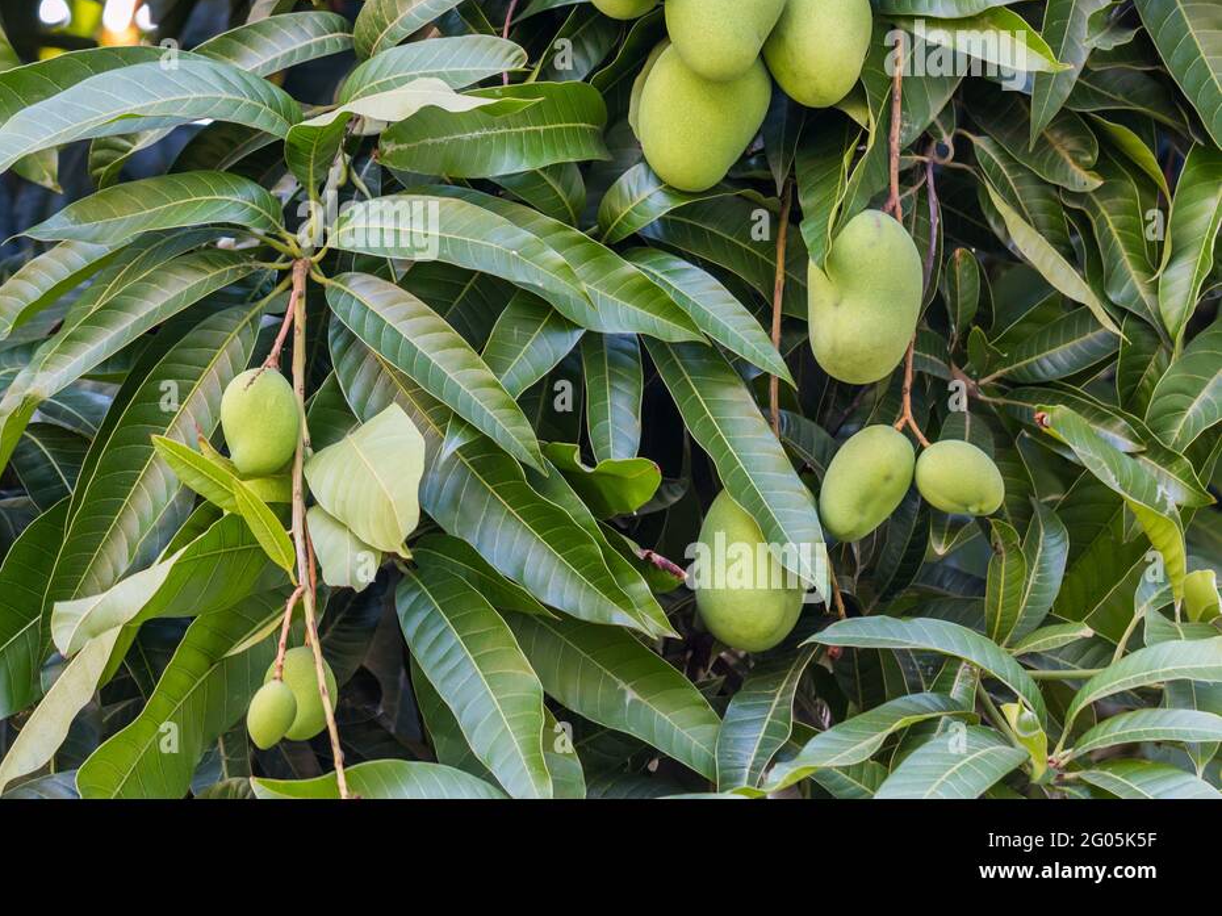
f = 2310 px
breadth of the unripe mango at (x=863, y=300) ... 0.2 feet
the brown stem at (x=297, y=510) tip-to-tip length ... 0.9 feet
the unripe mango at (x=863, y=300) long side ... 0.3 feet
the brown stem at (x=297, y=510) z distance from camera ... 3.9 feet
